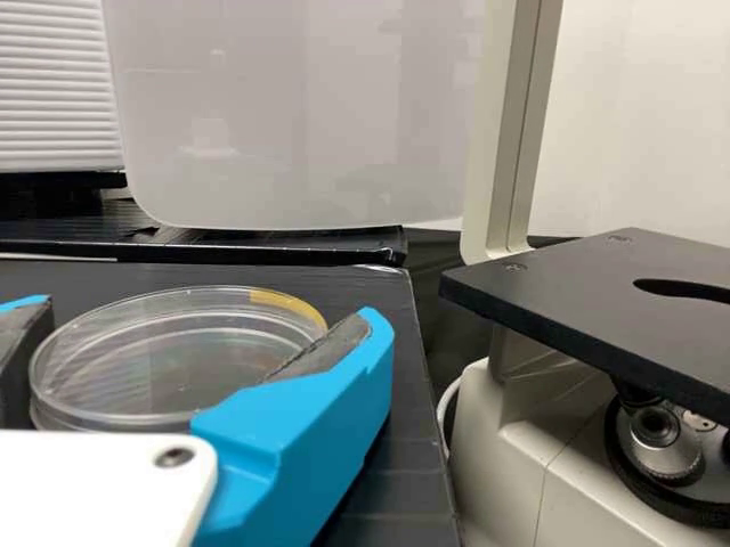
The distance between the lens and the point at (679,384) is 6.4 inches.
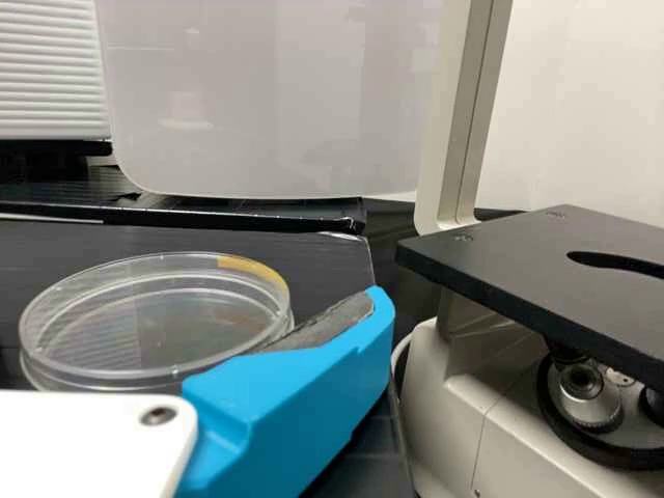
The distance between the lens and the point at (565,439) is 9.4 inches.
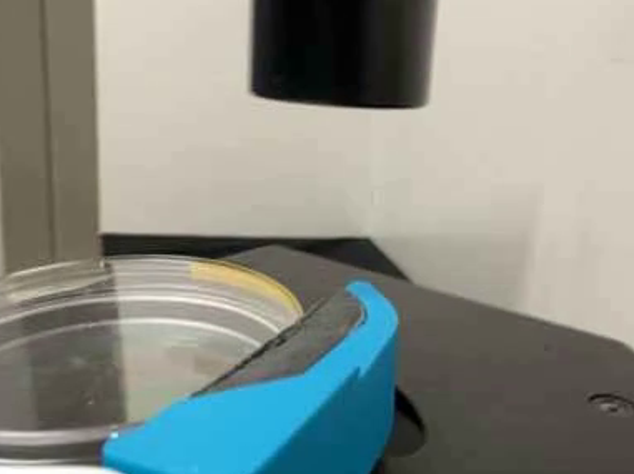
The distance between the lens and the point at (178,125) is 32.3 inches.
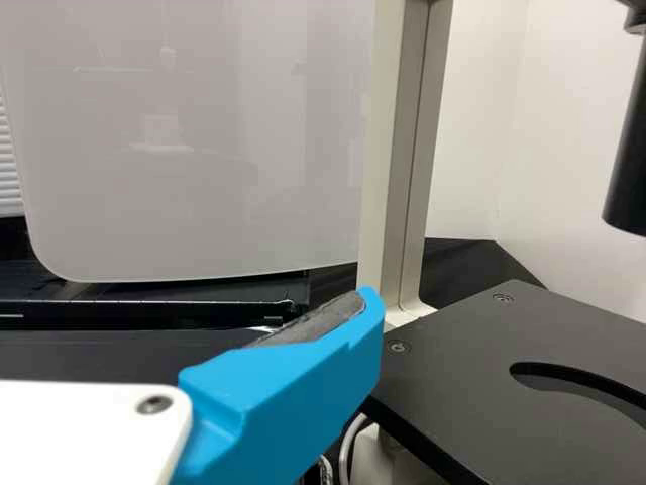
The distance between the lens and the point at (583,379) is 8.9 inches.
